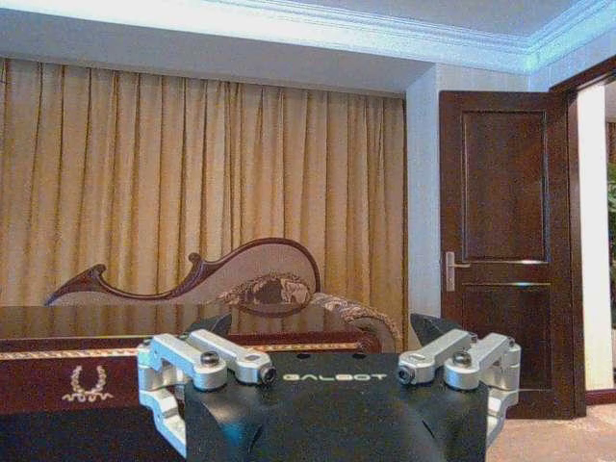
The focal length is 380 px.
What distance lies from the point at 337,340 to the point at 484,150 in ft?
6.482

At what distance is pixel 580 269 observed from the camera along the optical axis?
7.656 feet

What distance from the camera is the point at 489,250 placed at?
2326 mm

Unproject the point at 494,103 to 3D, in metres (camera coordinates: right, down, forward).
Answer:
(1.204, -0.828, 2.378)

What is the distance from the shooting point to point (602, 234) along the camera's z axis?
8.339 feet

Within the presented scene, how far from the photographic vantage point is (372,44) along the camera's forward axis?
7.984 feet

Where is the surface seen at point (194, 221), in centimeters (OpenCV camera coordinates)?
(-84.1, -9.1, 289.3)

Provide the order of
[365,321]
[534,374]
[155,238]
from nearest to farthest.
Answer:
1. [365,321]
2. [534,374]
3. [155,238]

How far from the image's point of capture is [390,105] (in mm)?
3362

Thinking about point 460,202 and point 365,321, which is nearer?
point 365,321

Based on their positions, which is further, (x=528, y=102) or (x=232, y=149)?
(x=232, y=149)

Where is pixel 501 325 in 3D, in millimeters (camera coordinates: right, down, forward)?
(1209, 565, 2296)

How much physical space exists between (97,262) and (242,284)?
4.141 ft

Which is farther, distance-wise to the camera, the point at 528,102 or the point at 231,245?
the point at 231,245

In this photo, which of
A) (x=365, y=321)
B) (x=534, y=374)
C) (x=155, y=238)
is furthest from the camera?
(x=155, y=238)

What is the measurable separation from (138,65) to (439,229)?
2.421 m

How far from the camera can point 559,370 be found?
2291mm

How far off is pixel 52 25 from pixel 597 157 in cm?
357.2

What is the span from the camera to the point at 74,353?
2.550ft

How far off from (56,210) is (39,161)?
1.229 ft

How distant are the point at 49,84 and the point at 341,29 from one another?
2168mm

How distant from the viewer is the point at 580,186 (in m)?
2.524

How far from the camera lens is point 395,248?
10.762 ft
